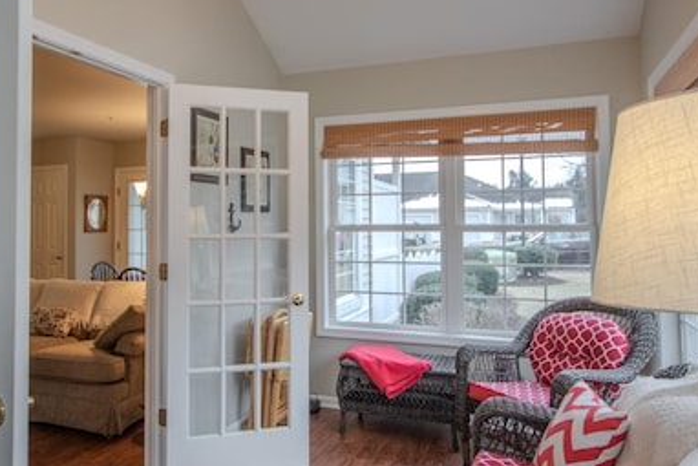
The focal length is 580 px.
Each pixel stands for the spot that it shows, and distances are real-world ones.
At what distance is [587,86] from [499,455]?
2427 millimetres

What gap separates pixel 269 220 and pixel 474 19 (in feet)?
5.99

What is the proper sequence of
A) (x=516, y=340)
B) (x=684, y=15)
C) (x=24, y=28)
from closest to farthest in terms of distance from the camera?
(x=24, y=28) → (x=684, y=15) → (x=516, y=340)

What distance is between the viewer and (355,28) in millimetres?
3798

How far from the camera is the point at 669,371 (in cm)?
242

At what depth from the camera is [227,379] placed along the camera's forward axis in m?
3.10

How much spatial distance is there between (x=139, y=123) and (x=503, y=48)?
4.04m

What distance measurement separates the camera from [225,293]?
3.06m

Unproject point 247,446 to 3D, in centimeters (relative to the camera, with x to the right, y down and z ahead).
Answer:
(-54, 111, 310)

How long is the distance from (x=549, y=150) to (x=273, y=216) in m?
1.85

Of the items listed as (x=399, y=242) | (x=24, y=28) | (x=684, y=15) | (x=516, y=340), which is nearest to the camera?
(x=24, y=28)

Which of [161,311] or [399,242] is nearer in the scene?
[161,311]

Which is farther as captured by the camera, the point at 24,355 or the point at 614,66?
the point at 614,66

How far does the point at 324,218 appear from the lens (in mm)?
4332

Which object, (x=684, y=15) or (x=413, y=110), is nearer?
(x=684, y=15)

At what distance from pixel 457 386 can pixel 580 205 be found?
4.78 ft

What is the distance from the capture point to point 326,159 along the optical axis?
433 cm

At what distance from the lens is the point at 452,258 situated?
13.7ft

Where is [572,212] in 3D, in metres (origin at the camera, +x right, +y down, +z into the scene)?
(1.41, -0.15, 3.97)

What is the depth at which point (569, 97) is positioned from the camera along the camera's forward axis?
3825 millimetres

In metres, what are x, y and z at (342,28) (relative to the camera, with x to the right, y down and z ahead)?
(-0.05, -1.37, 3.80)

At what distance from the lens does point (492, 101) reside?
13.0 ft

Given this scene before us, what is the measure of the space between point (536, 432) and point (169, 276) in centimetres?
177
